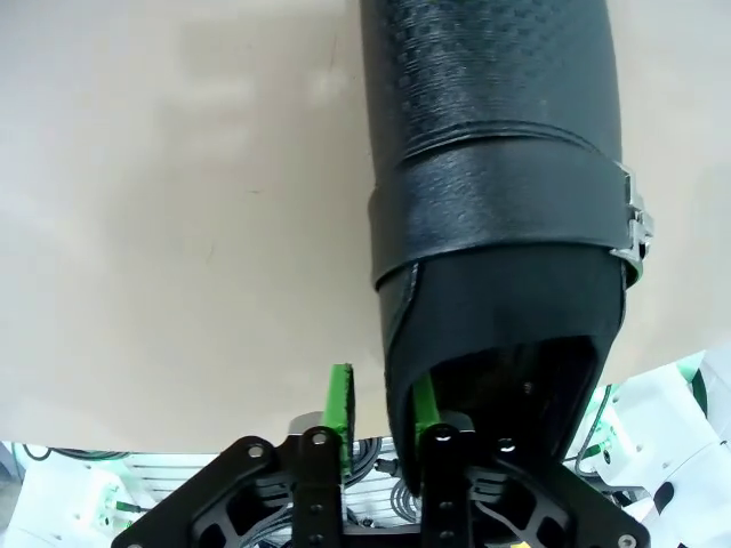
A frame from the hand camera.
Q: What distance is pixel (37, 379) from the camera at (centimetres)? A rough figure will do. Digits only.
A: 19
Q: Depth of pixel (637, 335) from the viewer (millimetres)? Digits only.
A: 218
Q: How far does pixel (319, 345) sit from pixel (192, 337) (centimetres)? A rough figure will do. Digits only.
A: 6
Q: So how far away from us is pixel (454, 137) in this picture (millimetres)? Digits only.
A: 82
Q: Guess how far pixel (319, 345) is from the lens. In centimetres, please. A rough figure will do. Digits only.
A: 20
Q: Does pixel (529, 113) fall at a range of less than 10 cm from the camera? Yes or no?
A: Yes
